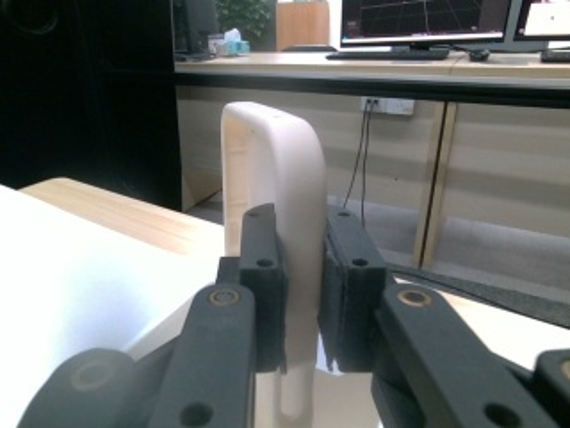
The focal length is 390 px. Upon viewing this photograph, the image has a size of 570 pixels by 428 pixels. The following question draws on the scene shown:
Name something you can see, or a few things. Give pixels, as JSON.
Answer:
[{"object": "panel", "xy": [276, 152]}]

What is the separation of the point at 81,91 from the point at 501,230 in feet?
5.265

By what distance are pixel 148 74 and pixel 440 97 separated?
3.021ft

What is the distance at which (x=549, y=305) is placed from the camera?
4.240 ft

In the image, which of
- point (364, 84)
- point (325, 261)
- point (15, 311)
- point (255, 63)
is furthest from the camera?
point (255, 63)

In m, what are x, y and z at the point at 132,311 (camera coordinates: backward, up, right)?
(-0.305, -0.078, -0.123)

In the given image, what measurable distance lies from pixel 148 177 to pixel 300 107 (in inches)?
25.57

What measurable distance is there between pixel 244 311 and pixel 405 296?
0.030 m

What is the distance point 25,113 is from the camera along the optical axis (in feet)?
4.392

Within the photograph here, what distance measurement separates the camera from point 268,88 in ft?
3.556

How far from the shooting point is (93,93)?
139.5 cm

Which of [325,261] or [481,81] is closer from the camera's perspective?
[325,261]

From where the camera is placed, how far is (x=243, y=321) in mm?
64

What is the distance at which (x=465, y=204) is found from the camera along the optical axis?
1309mm

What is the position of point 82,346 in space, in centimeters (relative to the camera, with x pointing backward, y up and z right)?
(-27.1, -9.6, -14.6)

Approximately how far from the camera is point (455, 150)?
125.4 cm

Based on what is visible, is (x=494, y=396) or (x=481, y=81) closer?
(x=494, y=396)

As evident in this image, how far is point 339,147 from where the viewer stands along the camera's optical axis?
142.4cm
